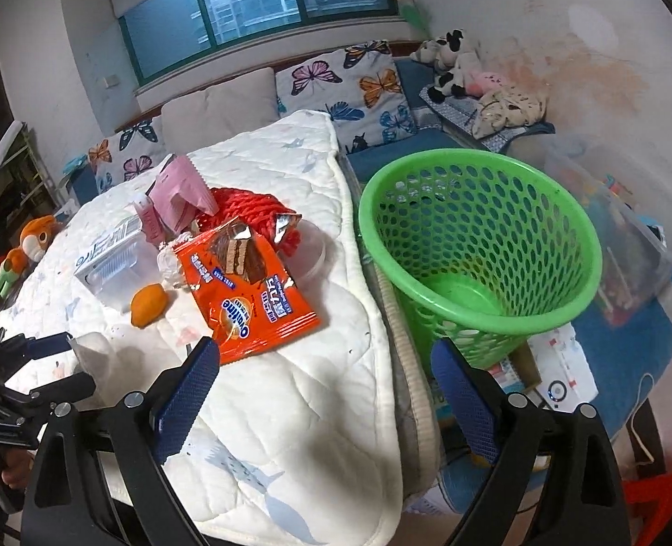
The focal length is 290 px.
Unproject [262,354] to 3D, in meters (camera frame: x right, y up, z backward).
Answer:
(-0.051, -0.057, -0.191)

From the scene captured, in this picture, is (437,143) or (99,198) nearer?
(99,198)

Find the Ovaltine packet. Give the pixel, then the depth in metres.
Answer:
(244, 282), 0.199 metres

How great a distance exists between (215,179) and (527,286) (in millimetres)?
519

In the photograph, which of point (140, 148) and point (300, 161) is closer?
point (300, 161)

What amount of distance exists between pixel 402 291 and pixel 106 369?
25.3 cm

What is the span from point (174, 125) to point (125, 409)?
1397 mm

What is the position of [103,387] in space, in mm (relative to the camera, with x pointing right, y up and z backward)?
(-190, -99, -163)

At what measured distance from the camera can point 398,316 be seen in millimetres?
207

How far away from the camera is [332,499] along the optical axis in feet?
0.389

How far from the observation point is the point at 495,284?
0.428 metres

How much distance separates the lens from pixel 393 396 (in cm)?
16.0

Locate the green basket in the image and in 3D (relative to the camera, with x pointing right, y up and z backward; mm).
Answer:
(475, 250), at (228, 35, -427)

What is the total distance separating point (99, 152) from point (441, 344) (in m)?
1.659

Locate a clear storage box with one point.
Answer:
(619, 227)

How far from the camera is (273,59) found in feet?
4.887

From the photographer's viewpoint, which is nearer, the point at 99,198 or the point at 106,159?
the point at 99,198

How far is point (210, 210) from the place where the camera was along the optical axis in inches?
8.54

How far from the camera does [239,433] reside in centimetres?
15.2

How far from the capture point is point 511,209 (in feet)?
1.124
